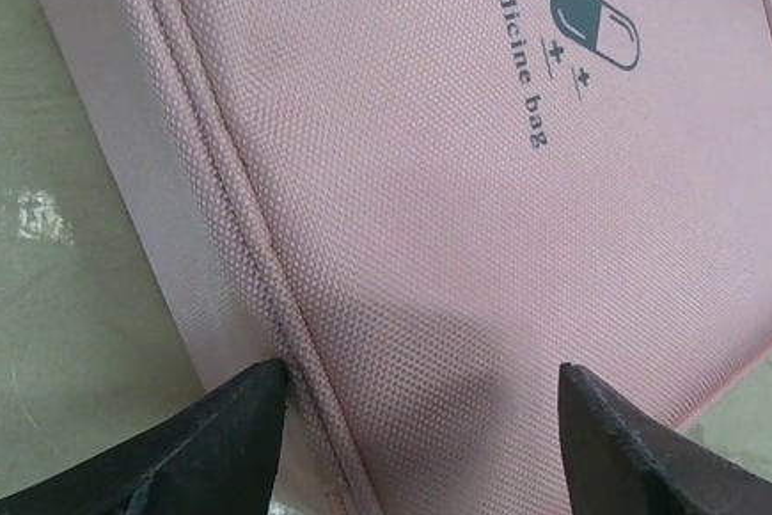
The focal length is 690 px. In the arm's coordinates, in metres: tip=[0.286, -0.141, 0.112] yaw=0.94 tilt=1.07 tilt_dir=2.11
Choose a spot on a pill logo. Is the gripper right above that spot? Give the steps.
Pill logo: pixel (590, 20)
Where the gripper would land: (413, 378)
Error right in the picture ≈ 0.059 m
Error up in the picture ≈ 0.099 m
Picture right, in the arm's axes = (cos(yaw), sin(yaw)) = (cos(0.94), sin(0.94)) = (0.590, 0.808)
Picture up, in the arm's axes = (-sin(yaw), cos(yaw)) = (-0.808, 0.590)
Move = error right × picture right + error up × picture up = 0.059 × (0.590, 0.808) + 0.099 × (-0.808, 0.590) = (-0.045, 0.106) m
Goal = tip + move = (0.286, -0.141) + (-0.045, 0.106) = (0.241, -0.035) m
Distance to move = √((-0.045)² + 0.106²) = 0.115 m
Lined up (within 0.02 m)? 0.115 ≥ 0.02, so no
